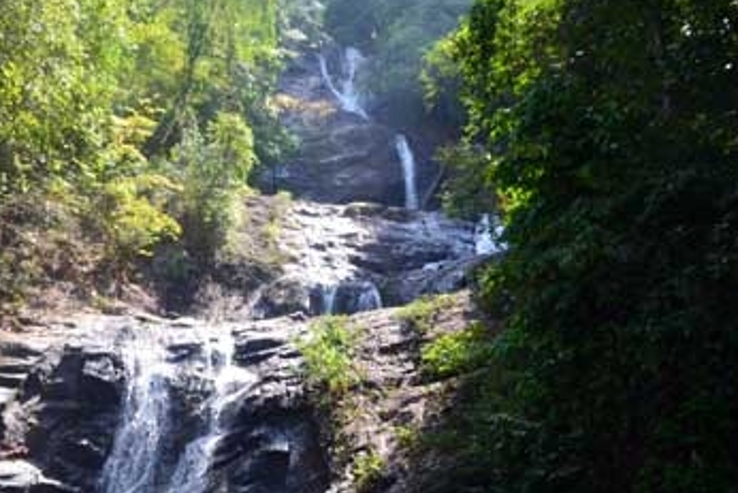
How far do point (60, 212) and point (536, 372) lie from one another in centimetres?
1602

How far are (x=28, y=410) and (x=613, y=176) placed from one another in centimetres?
1282

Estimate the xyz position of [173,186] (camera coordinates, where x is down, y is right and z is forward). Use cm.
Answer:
(-166, -544, 2370)

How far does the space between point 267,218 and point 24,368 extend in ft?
38.1

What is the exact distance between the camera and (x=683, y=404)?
641 centimetres

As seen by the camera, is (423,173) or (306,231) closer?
(306,231)

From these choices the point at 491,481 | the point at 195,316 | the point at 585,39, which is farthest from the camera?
the point at 195,316

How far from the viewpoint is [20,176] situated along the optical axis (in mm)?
19650

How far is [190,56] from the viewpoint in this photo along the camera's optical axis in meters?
28.0

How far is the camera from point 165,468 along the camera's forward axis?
53.1 feet

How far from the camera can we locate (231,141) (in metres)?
25.4

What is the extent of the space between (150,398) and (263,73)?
19.2 metres

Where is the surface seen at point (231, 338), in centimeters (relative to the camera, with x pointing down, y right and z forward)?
(203, -306, 1896)

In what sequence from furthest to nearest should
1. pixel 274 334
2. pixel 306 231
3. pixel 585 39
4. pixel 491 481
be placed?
pixel 306 231 > pixel 274 334 > pixel 491 481 > pixel 585 39

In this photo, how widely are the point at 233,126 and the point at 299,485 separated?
13.7m

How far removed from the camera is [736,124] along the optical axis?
611 centimetres

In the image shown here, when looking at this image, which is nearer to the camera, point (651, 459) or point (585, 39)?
point (651, 459)

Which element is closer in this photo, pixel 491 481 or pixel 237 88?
pixel 491 481

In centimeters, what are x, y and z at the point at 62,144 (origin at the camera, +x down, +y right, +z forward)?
(-241, -719, 1984)

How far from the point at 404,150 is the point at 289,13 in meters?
13.4

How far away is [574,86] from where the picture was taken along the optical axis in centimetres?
747

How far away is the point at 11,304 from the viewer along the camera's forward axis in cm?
1897

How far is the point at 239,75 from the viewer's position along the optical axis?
31.5 meters
